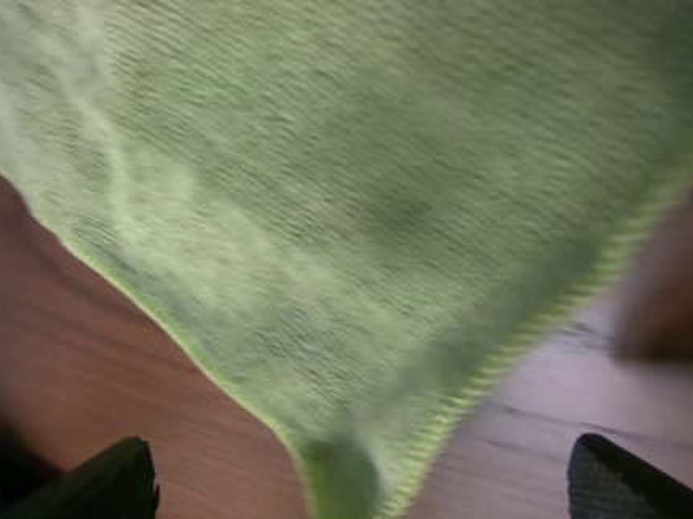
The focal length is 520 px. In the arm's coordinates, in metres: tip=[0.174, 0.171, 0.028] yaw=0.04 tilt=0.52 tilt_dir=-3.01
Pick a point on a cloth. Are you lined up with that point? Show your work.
Cloth: at (361, 178)
Spot straight below the gripper: (435, 365)
Gap right in the image ≈ -0.021 m
Gap up in the image ≈ 0.043 m
Image right, in the arm's axes = (cos(yaw), sin(yaw)) = (cos(0.04), sin(0.04)) = (0.999, 0.040)
Image up, in the arm's axes = (-sin(yaw), cos(yaw)) = (-0.040, 0.999)
Move = gap right × image right + gap up × image up = -0.021 × (0.999, 0.040) + 0.043 × (-0.040, 0.999) = (-0.023, 0.042) m
New position = tip + move = (0.174, 0.171) + (-0.023, 0.042) = (0.151, 0.213) m
Length of the move = √((-0.023)² + 0.042²) = 0.048 m
Lined up (within 0.02 m)? 0.048 ≥ 0.02, so no
